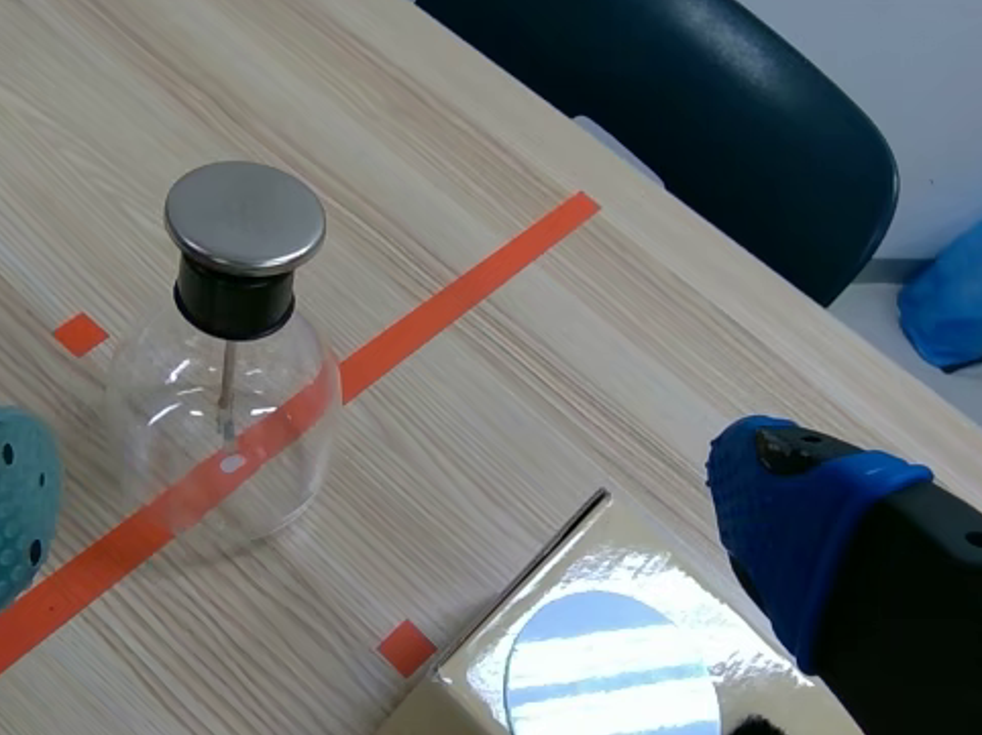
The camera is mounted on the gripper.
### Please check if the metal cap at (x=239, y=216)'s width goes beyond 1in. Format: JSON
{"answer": true}

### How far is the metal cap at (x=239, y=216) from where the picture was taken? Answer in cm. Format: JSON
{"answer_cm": 25.4}

